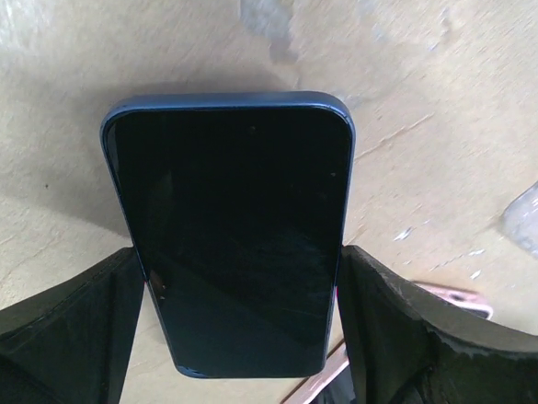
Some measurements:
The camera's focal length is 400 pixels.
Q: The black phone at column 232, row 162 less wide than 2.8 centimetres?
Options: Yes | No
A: No
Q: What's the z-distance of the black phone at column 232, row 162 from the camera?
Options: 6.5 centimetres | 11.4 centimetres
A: 11.4 centimetres
